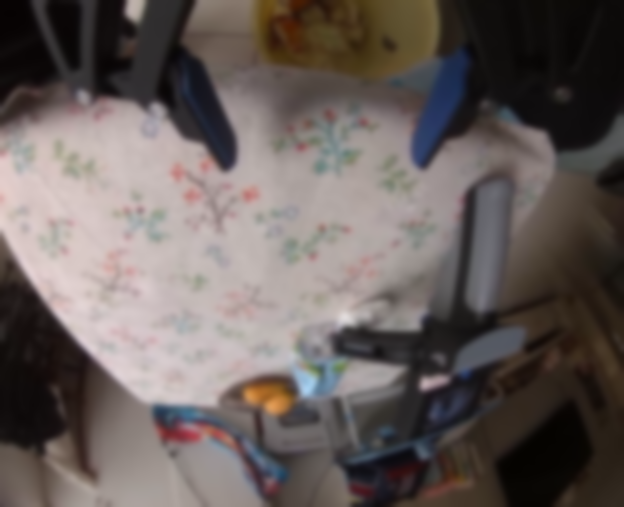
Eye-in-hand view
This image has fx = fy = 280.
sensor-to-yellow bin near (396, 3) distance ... 252 millimeters
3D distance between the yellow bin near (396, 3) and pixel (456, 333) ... 401 millimeters
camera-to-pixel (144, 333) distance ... 246 millimeters
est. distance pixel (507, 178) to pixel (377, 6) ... 347 millimeters
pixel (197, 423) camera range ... 971 millimeters
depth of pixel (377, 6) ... 298 millimeters
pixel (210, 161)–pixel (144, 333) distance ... 210 millimeters
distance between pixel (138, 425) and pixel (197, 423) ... 313 millimeters
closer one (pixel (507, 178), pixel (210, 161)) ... pixel (210, 161)
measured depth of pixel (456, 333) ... 163 millimeters
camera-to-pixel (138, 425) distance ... 919 millimeters
